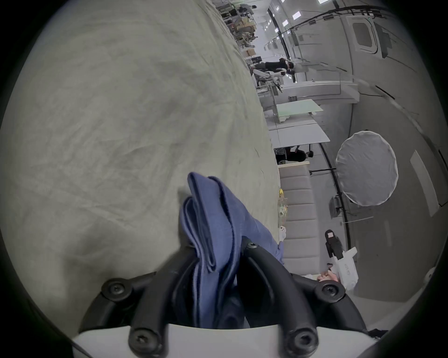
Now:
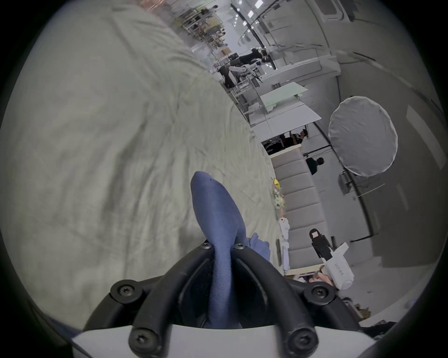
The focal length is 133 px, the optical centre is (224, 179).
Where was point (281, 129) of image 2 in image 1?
[289, 142]
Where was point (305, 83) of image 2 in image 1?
[321, 102]
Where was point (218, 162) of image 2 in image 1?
[258, 162]
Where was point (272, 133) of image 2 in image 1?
[280, 143]
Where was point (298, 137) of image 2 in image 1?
[302, 153]
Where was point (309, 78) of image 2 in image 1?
[326, 99]
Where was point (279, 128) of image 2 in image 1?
[288, 140]
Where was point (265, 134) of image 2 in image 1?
[273, 143]
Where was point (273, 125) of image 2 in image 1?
[282, 136]
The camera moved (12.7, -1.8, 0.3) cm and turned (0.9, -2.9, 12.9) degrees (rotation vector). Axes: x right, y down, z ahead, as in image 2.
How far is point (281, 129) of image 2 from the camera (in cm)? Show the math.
In image 1: (289, 142)
Lens distortion: too large to triangulate
Estimated depth: about 278.1 cm
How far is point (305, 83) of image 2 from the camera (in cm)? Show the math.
In image 1: (321, 102)
Lens distortion: too large to triangulate
Estimated depth: about 422.9 cm
